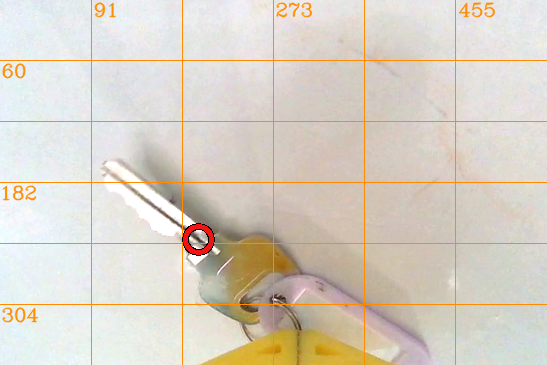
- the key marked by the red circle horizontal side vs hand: left
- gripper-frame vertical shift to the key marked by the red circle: up 2.7 centimetres
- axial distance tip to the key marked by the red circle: 0.9 centimetres
